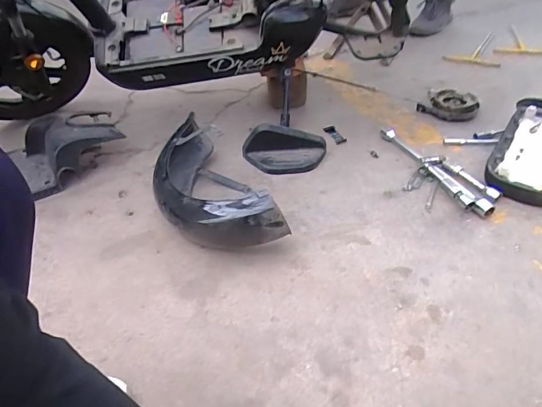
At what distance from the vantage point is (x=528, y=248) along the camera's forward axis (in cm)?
71.7

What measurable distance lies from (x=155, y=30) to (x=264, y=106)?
0.395 meters

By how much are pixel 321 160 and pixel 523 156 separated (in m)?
0.437

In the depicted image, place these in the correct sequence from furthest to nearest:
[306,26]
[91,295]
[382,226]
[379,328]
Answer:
[306,26]
[382,226]
[91,295]
[379,328]

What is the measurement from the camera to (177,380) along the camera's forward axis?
1.896 ft

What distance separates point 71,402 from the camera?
9.49 inches

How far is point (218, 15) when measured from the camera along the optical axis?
3.012 feet

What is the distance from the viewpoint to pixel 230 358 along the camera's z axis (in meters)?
0.599

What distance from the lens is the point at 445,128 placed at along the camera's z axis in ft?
3.356

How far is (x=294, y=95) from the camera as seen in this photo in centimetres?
113.6

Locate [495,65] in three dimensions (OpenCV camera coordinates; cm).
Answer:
(77.4, -47.6, 134.6)

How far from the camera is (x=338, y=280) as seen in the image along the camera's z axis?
692 millimetres

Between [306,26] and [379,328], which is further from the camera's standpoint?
[306,26]

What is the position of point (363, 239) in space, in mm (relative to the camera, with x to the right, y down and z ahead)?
(180, 70, 756)

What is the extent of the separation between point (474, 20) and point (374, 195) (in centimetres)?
109.6

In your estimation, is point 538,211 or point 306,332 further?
point 538,211

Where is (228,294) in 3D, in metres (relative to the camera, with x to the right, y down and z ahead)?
(-0.074, 0.159, 0.679)

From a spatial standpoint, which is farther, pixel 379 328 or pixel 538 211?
pixel 538 211

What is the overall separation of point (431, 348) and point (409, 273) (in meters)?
0.141

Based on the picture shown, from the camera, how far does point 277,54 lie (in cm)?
93.2

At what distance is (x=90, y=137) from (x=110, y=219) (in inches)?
8.49

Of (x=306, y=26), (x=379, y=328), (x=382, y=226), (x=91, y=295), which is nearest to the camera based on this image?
(x=379, y=328)

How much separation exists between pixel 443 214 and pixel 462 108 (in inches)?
15.97
